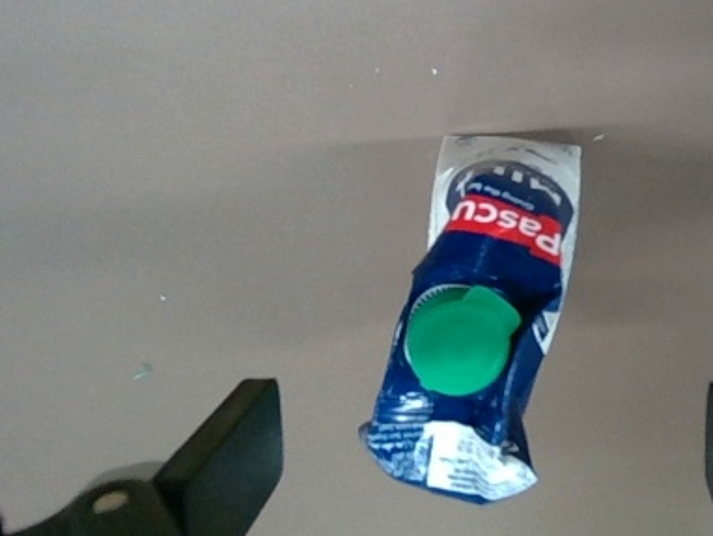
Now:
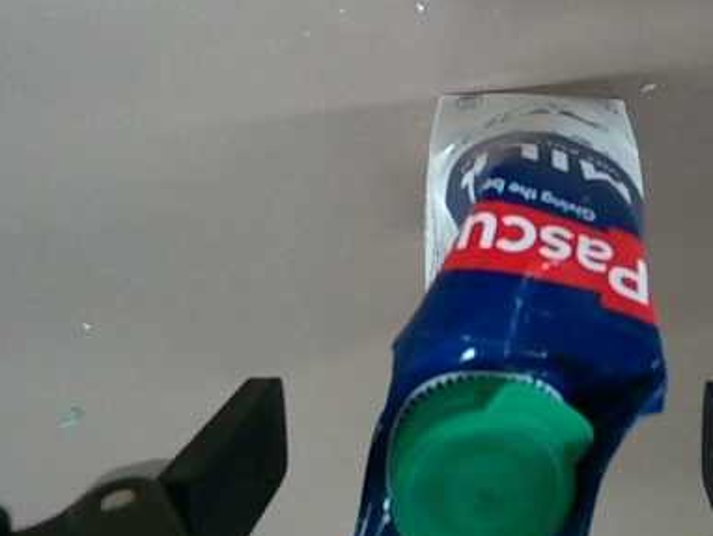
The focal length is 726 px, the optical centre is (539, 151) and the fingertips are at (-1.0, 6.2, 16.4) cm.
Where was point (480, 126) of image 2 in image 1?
[472, 156]
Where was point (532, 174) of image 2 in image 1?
[499, 182]
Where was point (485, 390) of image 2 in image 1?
[463, 292]
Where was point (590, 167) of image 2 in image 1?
[536, 182]
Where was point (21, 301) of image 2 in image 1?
[115, 276]
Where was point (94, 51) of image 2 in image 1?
[194, 90]
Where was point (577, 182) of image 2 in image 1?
[526, 189]
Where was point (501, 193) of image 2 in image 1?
[479, 191]
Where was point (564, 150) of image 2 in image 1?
[522, 171]
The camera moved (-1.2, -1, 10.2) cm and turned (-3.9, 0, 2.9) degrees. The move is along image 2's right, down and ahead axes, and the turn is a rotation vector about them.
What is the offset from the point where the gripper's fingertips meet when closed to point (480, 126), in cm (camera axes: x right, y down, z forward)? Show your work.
Same point in image 1: (472, 156)
Lens distortion: small, but the shift is too small to rely on once the turn is undone
Estimated depth ≈ 23.2 cm
Right of the camera = (x - centre x) * depth / focal length = (480 - 539) * 23.2 / 726 = -1.9 cm
Down from the camera = (y - centre y) * depth / focal length = (126 - 151) * 23.2 / 726 = -0.8 cm
From the fingertips = (right, down, depth) - fingertips = (-1.9, -0.8, 23.2) - (-1.0, 6.2, 16.4) = (-0.9, -7.0, 6.8) cm
If I closed now, would that point be between the fingertips? no
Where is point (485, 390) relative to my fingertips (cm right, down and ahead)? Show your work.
Same point in image 1: (463, 292)
Lens distortion: small
Corrected for the turn = (463, 292) rotated by (3.9, 0, -2.9) degrees = (470, 245)
Parallax in y = 245 - 390 = -145 px
Pixels from centre = 245 - 151 = 94 px
Depth = (focal length * move down - pixels from centre * move ahead) / parallax = (726 * (-1) - 94 * 10.2) / (-145) = (-726 - 958.8) / (-145) = -1684.8 / (-145) = 11.6 cm
Right of the camera = (x - centre x) * depth / focal length = (485 - 539) * 11.6 / 726 = -0.9 cm
Down from the camera = (y - centre y) * depth / focal length = (390 - 151) * 11.6 / 726 = 3.8 cm
From the fingertips = (right, down, depth) - fingertips = (-0.9, 3.8, 11.6) - (-1.0, 6.2, 16.4) = (0.1, -2.4, -4.8) cm
If I closed now, would that point be between the fingertips? no
